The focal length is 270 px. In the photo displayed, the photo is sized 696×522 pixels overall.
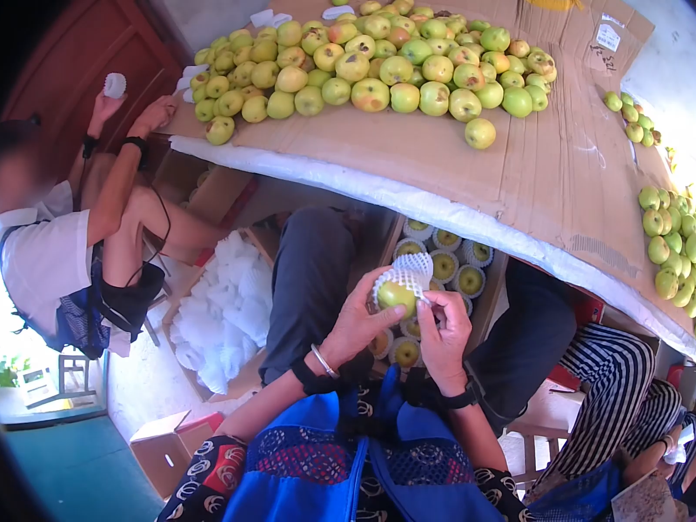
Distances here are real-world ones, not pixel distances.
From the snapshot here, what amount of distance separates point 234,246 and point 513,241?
58.3 cm

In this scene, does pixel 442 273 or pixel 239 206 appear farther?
pixel 239 206

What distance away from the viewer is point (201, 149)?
0.514m

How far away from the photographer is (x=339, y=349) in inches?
12.59

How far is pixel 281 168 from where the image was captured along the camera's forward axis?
463mm

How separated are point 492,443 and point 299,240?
1.321 ft

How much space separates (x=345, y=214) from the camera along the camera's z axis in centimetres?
79.5

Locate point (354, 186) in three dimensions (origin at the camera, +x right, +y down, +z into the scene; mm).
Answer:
(9, -125, 435)

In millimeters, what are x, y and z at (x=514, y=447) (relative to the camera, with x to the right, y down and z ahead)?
(562, 655, 622)

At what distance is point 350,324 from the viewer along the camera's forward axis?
1.074 feet

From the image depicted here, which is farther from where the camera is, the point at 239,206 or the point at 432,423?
the point at 239,206

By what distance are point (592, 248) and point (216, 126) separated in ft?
2.531

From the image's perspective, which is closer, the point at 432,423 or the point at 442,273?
the point at 432,423

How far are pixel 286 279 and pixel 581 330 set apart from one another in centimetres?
69.9

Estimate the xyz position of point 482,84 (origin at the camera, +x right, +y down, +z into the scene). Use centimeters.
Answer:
(23.8, -33.5, 36.9)

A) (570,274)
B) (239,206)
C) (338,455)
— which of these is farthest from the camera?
(239,206)

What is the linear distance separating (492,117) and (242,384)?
0.814 metres

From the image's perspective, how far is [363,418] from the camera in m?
0.312

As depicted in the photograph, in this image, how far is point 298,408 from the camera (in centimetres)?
28.6

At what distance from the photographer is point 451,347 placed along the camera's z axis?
30.4 cm

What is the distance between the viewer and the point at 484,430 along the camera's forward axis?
28.1 cm

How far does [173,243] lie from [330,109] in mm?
567

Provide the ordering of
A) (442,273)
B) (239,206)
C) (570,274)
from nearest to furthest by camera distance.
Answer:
1. (570,274)
2. (442,273)
3. (239,206)
